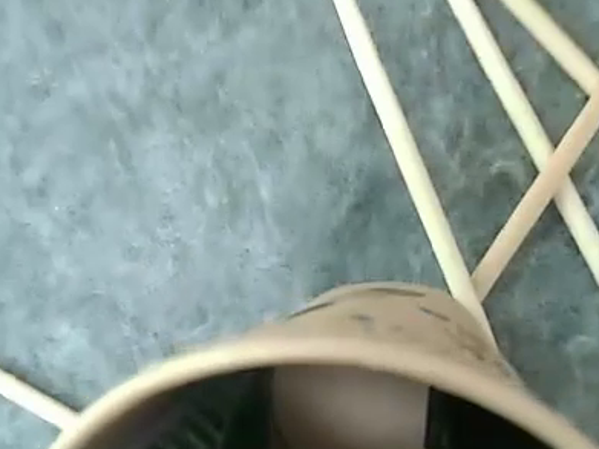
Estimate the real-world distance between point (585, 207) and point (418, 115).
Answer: Around 4.5 centimeters
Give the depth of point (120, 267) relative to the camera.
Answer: Around 17.8 centimeters
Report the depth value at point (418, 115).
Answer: Around 16.9 centimeters
